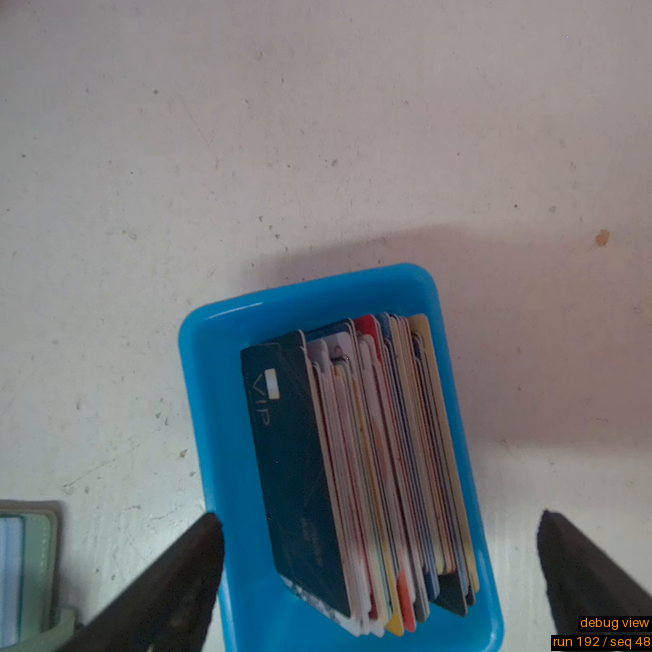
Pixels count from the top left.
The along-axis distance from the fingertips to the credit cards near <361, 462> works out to 3.0cm.
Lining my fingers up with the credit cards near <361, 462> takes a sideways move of 0.4cm left.
